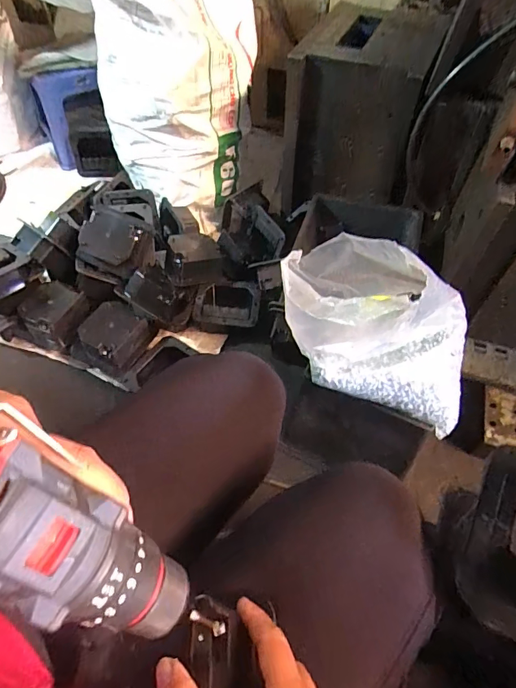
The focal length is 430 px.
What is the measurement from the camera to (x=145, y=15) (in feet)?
3.14

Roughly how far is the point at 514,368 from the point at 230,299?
0.61 meters

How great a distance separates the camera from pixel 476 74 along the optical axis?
31.09 inches

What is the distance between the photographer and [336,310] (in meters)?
0.51

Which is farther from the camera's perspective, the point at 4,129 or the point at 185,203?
the point at 4,129

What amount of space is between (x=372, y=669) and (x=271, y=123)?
1.22 meters

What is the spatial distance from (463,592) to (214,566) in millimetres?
193

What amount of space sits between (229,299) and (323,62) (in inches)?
20.64

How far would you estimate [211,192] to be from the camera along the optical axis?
1.18m

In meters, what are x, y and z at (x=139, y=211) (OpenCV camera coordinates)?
(-0.268, -0.299, 0.974)

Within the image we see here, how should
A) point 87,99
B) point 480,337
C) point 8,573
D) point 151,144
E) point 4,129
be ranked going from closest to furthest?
1. point 8,573
2. point 480,337
3. point 151,144
4. point 87,99
5. point 4,129

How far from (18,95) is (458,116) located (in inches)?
51.55

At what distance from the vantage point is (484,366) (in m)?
0.87

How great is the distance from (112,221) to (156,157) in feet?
0.89

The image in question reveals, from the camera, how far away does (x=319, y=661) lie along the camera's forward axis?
307 mm

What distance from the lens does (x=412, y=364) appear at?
573mm

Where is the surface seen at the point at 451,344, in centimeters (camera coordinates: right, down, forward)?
(26.0, 0.0, 58.1)

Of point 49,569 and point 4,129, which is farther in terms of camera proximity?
point 4,129

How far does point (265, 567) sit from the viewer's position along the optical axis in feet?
1.12

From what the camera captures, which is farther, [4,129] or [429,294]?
[4,129]

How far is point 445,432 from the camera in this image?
2.012 feet

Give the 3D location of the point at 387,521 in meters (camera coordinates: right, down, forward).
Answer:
(0.102, 0.140, 0.341)

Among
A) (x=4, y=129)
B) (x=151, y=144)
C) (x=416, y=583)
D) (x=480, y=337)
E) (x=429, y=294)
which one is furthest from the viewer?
(x=4, y=129)
